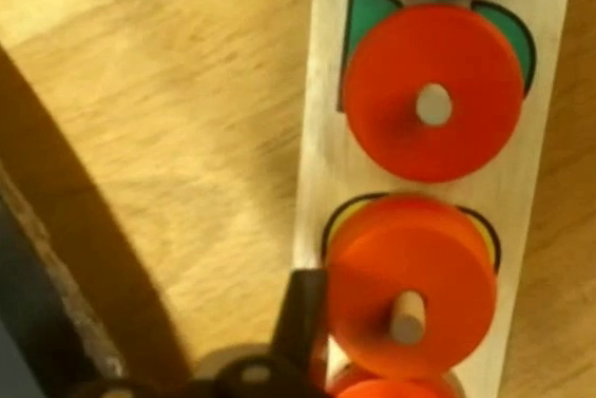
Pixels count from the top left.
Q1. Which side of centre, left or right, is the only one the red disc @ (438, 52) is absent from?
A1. Left

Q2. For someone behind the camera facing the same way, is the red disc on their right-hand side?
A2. Yes

